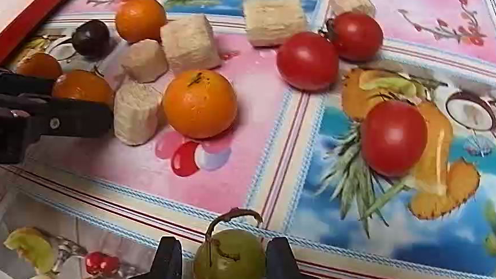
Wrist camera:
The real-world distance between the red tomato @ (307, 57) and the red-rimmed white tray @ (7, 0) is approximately 37.3 cm.
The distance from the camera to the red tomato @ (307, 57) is 16.9 cm.
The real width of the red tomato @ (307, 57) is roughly 3.2 cm.
